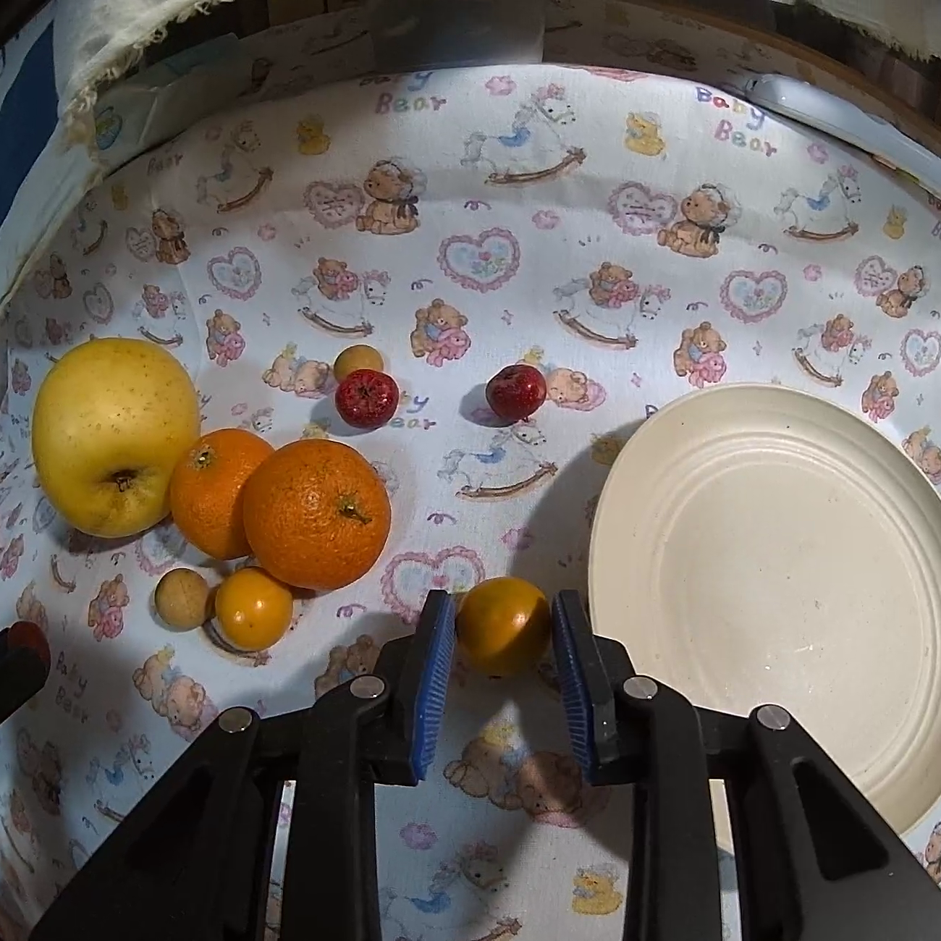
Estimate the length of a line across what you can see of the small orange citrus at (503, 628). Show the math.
Physical size ≈ 2.9 cm
Edges: (503, 577), (503, 677)
Size in pixels = 677 - 577 = 100 px
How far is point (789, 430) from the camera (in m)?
0.175
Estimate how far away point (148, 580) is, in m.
0.147
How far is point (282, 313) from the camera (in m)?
0.203
